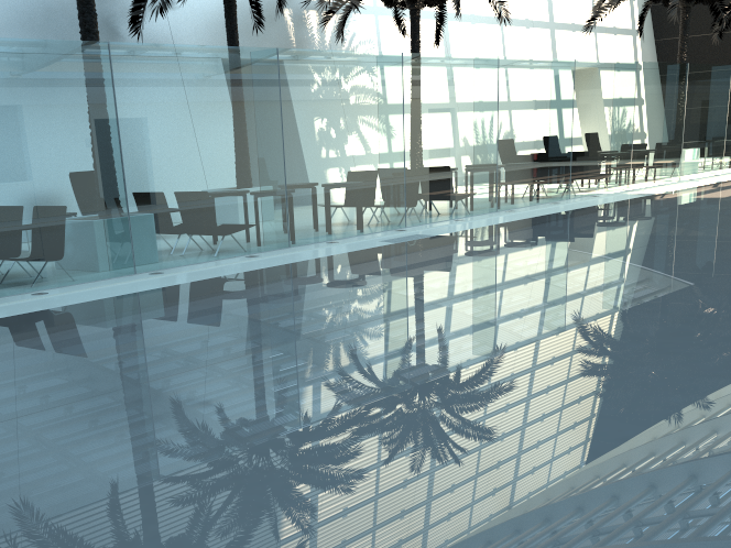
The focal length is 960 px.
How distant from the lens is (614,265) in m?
11.2

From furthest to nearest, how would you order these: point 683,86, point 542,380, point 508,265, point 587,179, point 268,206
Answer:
point 683,86
point 587,179
point 268,206
point 508,265
point 542,380

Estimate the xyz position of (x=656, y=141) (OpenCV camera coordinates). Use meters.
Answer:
(6.73, -2.93, 24.03)

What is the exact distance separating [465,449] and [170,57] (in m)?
8.97

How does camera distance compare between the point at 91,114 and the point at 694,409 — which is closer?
the point at 694,409

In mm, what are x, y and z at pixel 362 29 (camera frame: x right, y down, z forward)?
(-115, -5960, 26189)

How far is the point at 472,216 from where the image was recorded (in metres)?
18.1

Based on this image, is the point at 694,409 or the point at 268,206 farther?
the point at 268,206

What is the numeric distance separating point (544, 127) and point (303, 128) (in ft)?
22.8

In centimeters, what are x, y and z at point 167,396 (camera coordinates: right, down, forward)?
(-127, 77, 614)

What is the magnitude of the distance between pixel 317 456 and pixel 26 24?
15.9m

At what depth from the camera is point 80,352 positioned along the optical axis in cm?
769

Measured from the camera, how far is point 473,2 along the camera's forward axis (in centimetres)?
3038

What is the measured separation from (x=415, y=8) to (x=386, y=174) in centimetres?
874

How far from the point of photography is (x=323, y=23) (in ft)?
82.2

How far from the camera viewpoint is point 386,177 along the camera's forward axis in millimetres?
16085

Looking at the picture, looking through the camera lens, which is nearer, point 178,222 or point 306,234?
point 178,222

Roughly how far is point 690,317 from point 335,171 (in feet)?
26.1

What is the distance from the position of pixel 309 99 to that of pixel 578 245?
4378mm

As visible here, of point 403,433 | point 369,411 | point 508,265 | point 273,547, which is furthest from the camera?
point 508,265

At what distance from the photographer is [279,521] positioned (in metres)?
3.93

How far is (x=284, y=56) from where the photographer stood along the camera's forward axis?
557 inches

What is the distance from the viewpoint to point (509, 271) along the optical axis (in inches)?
439
